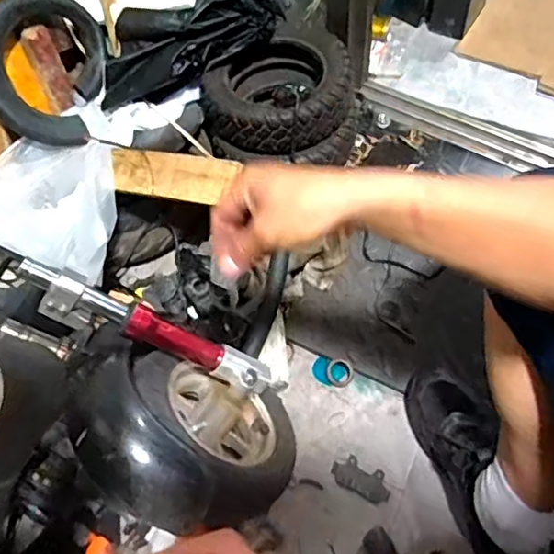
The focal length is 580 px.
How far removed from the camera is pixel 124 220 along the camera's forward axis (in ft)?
3.275

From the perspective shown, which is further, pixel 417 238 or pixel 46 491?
pixel 46 491

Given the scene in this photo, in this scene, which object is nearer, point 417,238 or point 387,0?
point 417,238

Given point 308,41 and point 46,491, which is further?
point 308,41

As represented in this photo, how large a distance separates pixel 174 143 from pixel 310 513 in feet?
1.973

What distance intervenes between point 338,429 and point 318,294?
0.674 feet

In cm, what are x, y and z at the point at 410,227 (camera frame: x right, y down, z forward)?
(10.1, -3.9, 44.1)

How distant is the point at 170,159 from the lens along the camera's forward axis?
85.0cm

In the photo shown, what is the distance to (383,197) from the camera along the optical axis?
0.437 metres

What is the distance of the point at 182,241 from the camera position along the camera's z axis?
3.337 feet

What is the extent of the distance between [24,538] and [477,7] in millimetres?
1218

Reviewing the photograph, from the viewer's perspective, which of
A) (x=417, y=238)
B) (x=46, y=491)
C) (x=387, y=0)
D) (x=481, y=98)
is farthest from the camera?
(x=387, y=0)

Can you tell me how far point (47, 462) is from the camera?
0.726 metres

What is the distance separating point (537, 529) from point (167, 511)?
1.346ft

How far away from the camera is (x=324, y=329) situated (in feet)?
3.055

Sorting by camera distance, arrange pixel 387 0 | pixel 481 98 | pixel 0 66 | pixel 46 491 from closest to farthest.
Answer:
pixel 46 491, pixel 0 66, pixel 481 98, pixel 387 0

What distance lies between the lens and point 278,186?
46.7 centimetres

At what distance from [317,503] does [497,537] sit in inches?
9.34

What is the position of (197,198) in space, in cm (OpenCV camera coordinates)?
(-11.4, -11.4, 82.2)

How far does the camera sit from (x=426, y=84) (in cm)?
111.6

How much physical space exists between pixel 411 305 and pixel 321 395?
198mm

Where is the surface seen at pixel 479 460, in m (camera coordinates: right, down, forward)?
(0.247, 0.221, 0.746)

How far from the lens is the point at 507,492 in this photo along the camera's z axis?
71.1 centimetres
